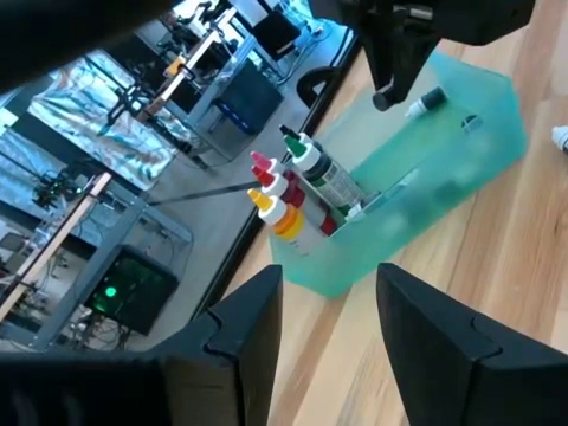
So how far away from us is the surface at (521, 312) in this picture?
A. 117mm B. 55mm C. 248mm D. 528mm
C. 248mm
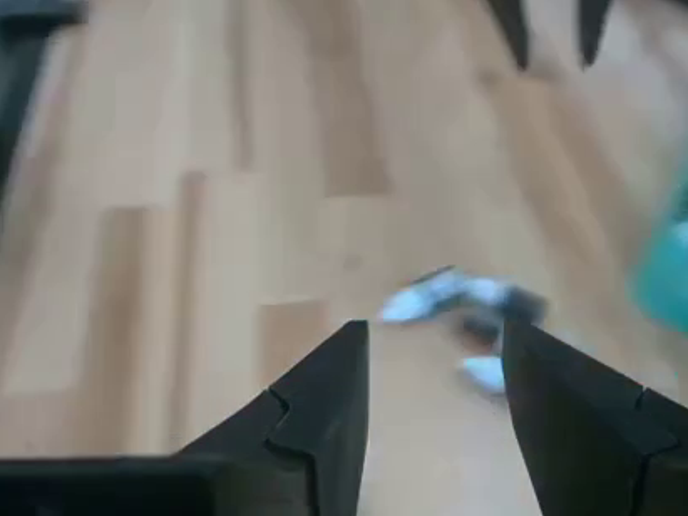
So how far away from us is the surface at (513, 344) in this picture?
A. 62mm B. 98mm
B. 98mm
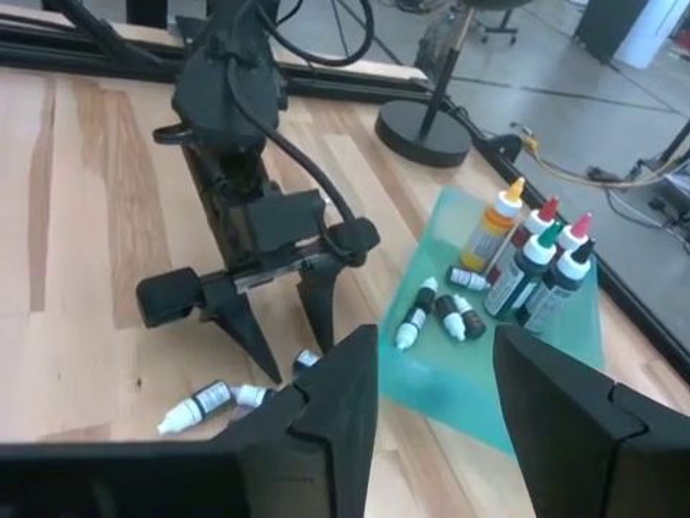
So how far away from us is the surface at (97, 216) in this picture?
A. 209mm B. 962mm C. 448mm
C. 448mm
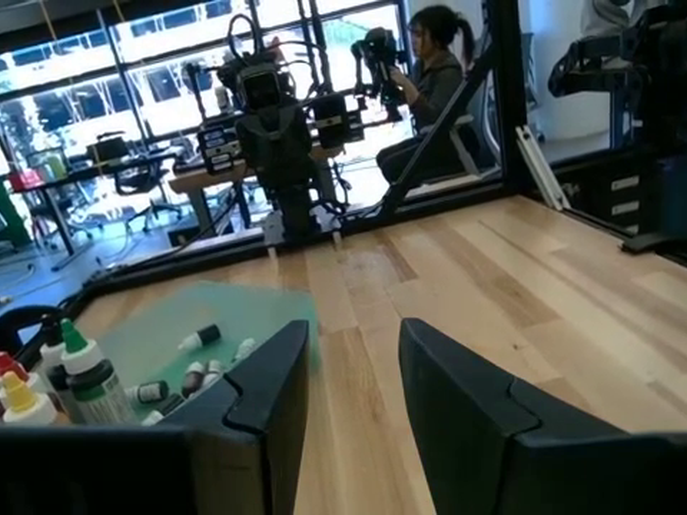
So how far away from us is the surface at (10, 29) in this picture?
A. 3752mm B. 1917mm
A. 3752mm
